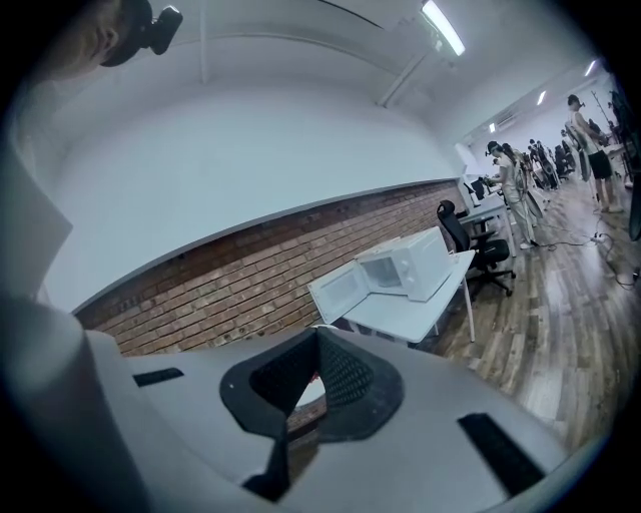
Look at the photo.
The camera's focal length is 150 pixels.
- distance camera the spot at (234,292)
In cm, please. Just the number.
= 78.0
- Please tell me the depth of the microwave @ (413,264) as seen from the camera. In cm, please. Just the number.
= 55.3
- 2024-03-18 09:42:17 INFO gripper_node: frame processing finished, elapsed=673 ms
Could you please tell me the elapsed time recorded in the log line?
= 673 ms
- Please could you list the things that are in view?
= A white microwave, a white table, a black office chair, a brick and white wall, ceiling lights, several people, and part of a gripper are in view.
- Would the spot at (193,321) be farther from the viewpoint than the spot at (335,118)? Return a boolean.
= False
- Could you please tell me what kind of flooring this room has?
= Wood-look plank flooring
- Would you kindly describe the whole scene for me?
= This is a wide, fisheye view of a bright indoor room, with part of a gripper in the foreground. A white microwave with its door open sits on a white table beside a wall that is brick below and white above. To the right, there is a black office chair, and several people are standing further back in the room.
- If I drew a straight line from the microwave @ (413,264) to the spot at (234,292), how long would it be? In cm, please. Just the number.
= 90.6
